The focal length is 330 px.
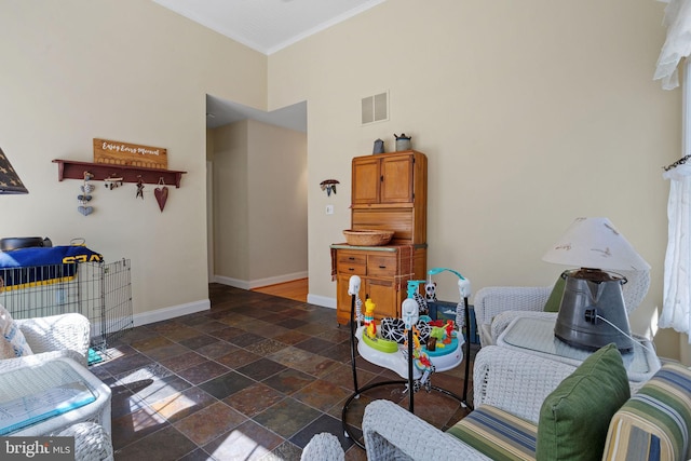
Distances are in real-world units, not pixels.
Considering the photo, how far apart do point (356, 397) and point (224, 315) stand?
241 cm

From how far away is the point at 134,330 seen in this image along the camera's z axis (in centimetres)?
346

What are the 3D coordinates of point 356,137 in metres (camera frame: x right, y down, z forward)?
(0.14, -1.15, 4.05)

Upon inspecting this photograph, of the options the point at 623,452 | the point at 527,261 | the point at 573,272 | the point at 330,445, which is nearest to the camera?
the point at 623,452

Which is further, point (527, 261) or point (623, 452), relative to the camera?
point (527, 261)

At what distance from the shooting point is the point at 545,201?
2.91 metres

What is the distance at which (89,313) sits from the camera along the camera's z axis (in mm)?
3256

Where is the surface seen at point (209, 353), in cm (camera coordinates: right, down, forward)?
(-120, 109, 288)

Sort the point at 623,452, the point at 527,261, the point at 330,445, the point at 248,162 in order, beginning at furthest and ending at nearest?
the point at 248,162 → the point at 527,261 → the point at 330,445 → the point at 623,452

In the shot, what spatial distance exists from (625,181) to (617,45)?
1.08 meters

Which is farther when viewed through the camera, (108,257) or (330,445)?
(108,257)

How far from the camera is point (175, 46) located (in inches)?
153

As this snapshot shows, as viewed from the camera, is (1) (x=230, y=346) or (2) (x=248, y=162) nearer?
(1) (x=230, y=346)

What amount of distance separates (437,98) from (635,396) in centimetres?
331

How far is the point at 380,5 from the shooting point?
3.83 m

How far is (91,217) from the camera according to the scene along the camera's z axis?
3.32 m

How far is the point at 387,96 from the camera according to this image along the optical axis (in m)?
3.80

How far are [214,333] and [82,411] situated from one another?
7.87ft

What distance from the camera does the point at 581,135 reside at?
9.02ft

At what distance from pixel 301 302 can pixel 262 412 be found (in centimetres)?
257

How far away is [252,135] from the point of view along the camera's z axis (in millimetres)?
5355

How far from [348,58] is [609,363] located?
4173mm

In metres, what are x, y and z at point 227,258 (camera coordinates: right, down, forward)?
(-2.08, 0.49, 5.76)
